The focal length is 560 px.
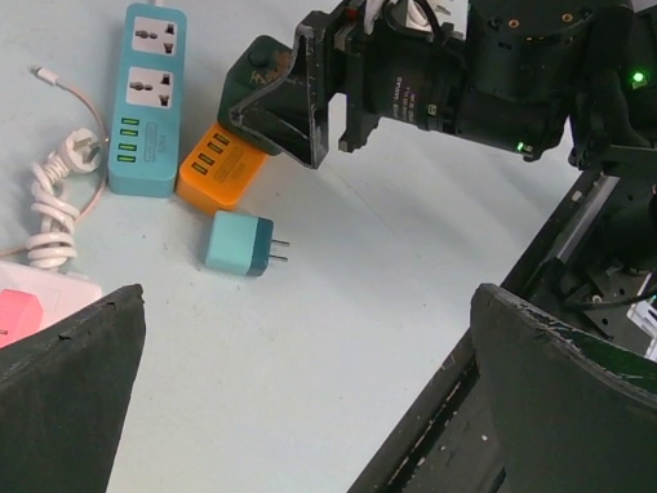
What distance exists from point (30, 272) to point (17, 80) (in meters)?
0.170

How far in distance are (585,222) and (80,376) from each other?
53.4 cm

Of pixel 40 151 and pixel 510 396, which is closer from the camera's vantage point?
pixel 510 396

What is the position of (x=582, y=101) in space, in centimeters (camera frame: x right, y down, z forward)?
(13.2, -7.6, 29.0)

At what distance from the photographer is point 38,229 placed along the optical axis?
38.9cm

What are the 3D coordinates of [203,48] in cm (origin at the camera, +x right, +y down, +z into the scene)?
(-11.1, -17.6, 48.2)

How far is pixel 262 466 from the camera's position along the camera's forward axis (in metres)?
0.387

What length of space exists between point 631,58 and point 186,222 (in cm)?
31.1

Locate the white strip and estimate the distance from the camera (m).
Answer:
[61, 287], 0.352 m

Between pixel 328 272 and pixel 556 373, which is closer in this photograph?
pixel 556 373

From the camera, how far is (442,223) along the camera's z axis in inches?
19.76

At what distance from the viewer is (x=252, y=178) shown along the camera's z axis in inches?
16.37

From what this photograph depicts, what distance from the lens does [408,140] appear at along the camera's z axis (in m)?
0.522

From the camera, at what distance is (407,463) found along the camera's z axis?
42.1cm

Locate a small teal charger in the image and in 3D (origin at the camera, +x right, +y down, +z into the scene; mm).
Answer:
[240, 244], at (-64, -2, 405)

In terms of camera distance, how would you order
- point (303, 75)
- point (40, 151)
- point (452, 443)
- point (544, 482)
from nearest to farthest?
point (544, 482) → point (303, 75) → point (40, 151) → point (452, 443)

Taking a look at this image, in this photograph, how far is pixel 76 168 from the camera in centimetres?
39.4

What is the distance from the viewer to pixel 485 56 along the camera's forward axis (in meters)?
0.263
